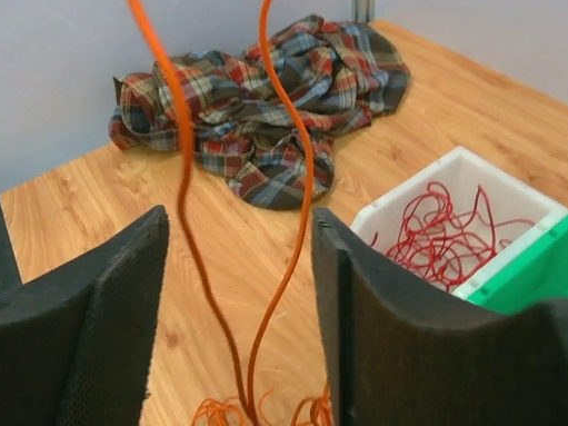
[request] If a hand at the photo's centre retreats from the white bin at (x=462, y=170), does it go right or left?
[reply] Left
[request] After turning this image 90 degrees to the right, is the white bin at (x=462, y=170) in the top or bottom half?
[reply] Bottom
